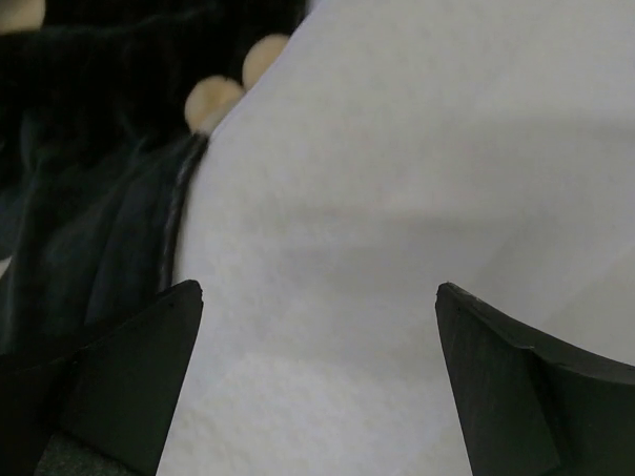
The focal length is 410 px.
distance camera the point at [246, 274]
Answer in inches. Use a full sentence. Measured from the camera, the point at [246, 274] is 9.0 inches away.
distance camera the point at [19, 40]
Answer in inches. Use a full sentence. Measured from the camera, the point at [19, 40] is 10.3 inches away.
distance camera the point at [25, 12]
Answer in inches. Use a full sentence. Measured from the camera, the point at [25, 12] is 10.5 inches away.
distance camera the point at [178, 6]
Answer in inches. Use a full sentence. Measured from the camera, the point at [178, 6] is 10.5 inches away.
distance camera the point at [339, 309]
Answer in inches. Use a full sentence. Measured from the camera, the point at [339, 309] is 9.2 inches away.
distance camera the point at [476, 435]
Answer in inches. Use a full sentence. Measured from the camera, the point at [476, 435] is 4.1 inches away.
